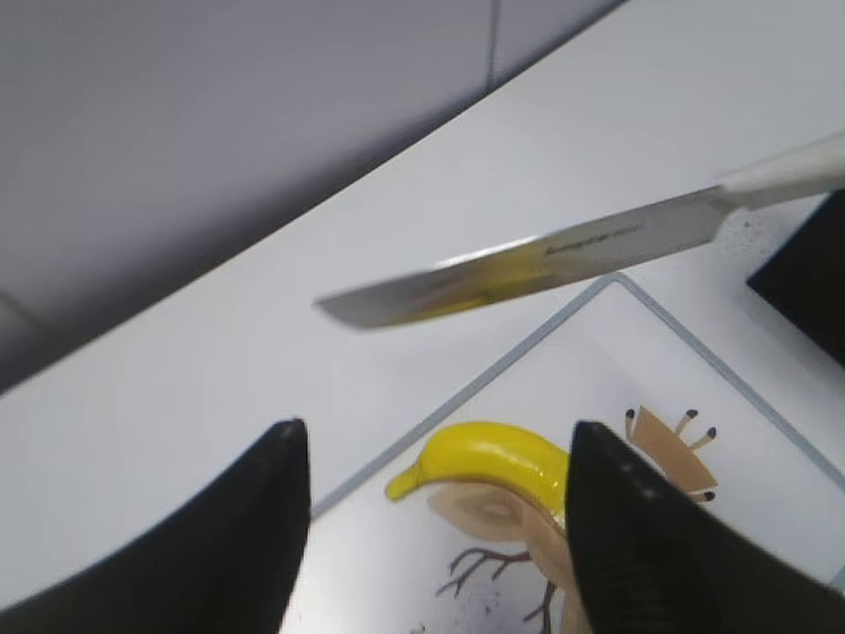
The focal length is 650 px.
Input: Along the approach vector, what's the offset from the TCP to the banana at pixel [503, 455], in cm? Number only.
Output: 20.9
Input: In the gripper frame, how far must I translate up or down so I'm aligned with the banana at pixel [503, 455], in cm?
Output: 13.7 down
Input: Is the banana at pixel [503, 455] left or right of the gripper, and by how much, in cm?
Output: 3.9 to the right
